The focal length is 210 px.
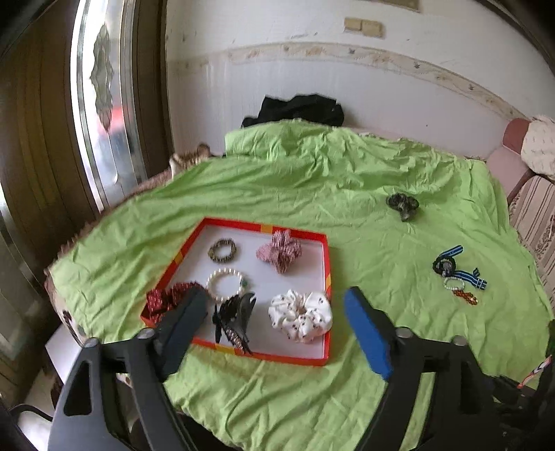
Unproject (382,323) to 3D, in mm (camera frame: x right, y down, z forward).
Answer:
(44, 39, 75)

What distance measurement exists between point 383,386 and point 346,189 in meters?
0.57

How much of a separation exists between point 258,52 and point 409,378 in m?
1.18

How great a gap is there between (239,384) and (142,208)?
50.4 centimetres

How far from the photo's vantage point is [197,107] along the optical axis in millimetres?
1008

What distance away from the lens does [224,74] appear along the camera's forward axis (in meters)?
0.87

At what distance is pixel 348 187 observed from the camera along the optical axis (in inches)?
25.69

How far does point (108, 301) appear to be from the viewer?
277 mm

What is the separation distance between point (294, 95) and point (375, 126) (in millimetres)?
398

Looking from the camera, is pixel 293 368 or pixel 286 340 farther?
pixel 286 340

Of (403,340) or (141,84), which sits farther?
(141,84)

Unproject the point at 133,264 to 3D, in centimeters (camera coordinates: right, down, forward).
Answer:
(-27.8, 6.4, 34.3)

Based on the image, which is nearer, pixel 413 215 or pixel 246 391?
pixel 246 391

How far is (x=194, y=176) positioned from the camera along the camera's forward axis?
2.190 feet

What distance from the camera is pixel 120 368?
5.5 centimetres

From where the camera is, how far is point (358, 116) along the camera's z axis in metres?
0.80

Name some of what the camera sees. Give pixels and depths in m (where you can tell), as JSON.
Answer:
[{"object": "white scrunchie", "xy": [300, 313], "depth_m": 0.273}, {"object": "pearl bracelet", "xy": [225, 283]}, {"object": "black hair clip", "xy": [235, 319], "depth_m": 0.242}, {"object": "green bedsheet", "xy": [364, 195], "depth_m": 0.603}, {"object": "checked scrunchie", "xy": [279, 251], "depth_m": 0.367}, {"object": "red-rimmed tray", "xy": [328, 277], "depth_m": 0.343}]

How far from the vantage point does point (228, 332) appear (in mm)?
234
